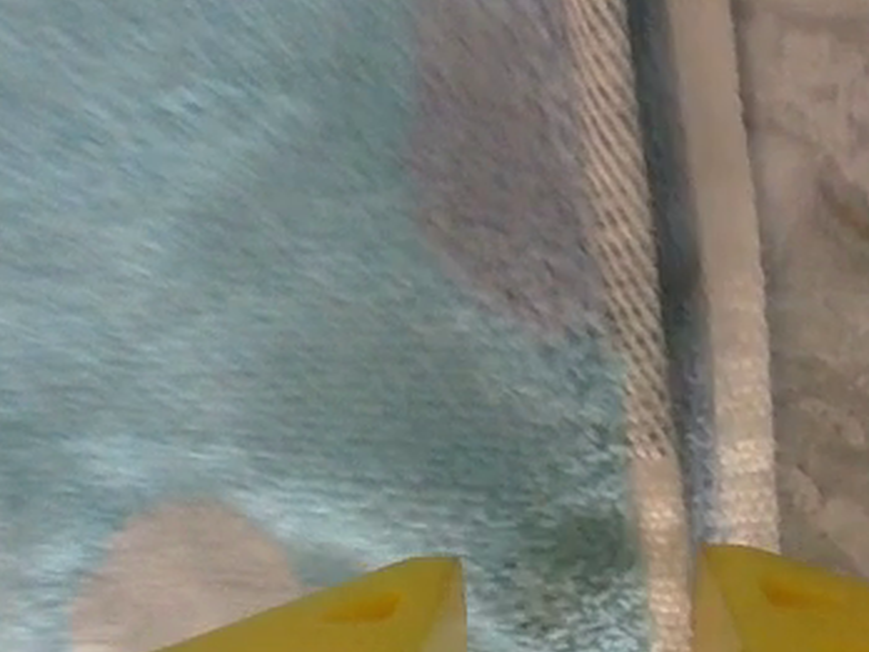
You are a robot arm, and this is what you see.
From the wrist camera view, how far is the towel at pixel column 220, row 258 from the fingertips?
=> 2.4 inches
